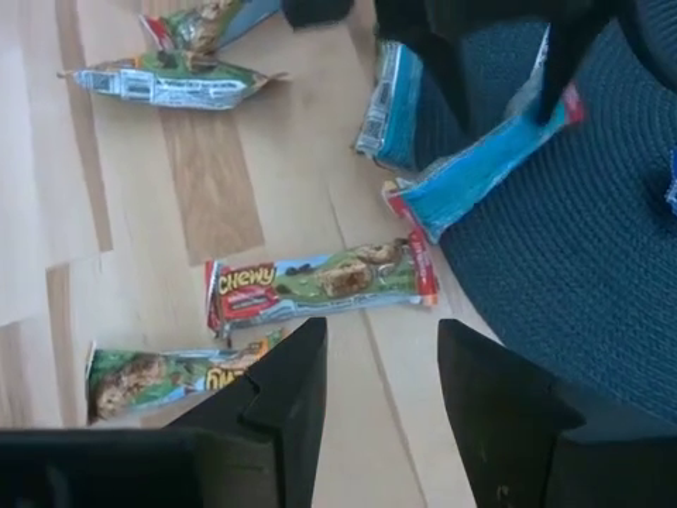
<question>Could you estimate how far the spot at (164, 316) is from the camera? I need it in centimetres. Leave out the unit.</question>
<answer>26.0</answer>
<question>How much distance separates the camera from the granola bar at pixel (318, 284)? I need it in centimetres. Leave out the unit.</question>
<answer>23.5</answer>
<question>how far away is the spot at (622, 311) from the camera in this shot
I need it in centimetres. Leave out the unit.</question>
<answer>23.6</answer>
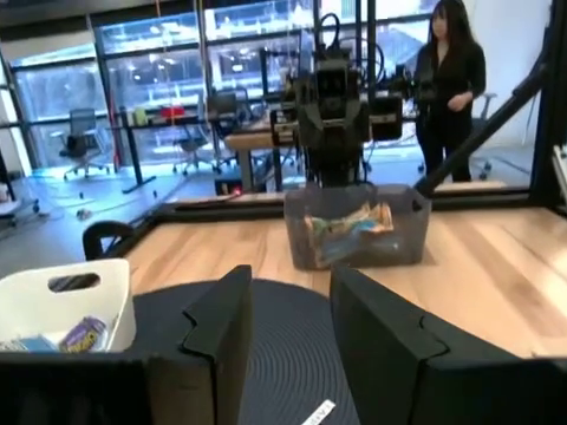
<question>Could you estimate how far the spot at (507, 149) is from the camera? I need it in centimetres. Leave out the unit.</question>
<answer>405.7</answer>
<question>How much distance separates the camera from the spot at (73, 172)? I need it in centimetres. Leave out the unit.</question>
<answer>472.8</answer>
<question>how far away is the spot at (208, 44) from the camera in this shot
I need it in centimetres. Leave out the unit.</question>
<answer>423.7</answer>
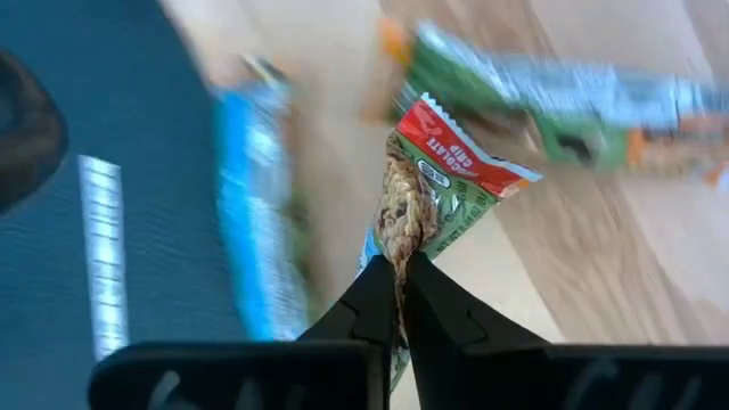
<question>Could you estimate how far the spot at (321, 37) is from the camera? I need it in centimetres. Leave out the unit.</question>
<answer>13.9</answer>
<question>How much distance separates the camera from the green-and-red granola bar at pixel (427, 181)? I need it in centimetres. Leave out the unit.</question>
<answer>11.1</answer>
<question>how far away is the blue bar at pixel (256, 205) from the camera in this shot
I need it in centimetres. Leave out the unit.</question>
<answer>13.1</answer>
